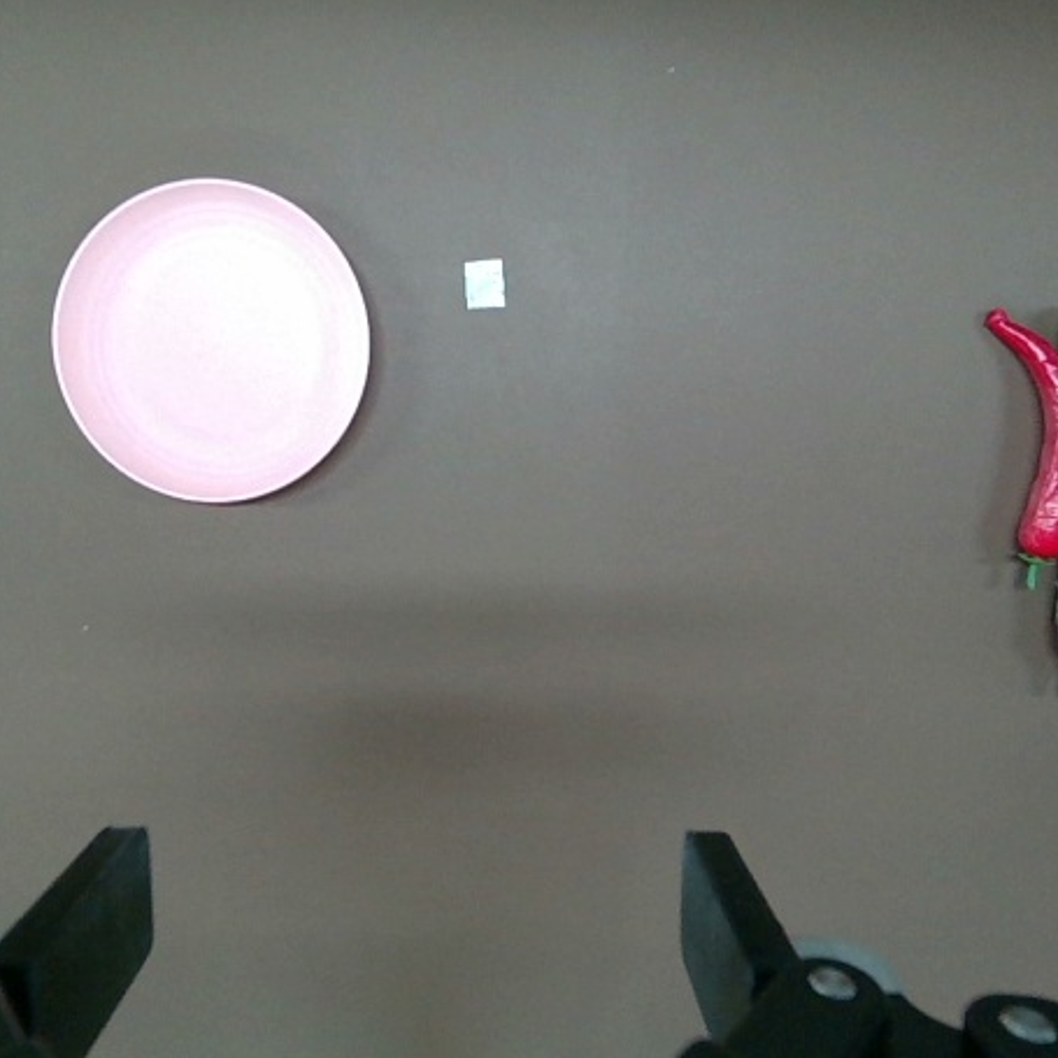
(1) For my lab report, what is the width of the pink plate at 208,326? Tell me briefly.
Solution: Looks like 197 mm.
